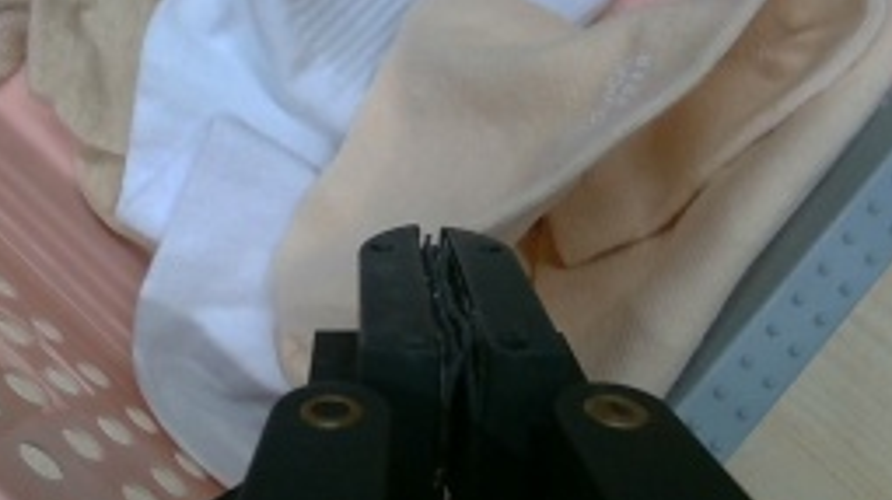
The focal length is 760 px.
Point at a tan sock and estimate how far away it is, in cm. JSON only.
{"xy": [505, 117], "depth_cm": 15.5}
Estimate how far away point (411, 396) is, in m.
0.079
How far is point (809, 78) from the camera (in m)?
0.121
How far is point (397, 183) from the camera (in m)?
0.167
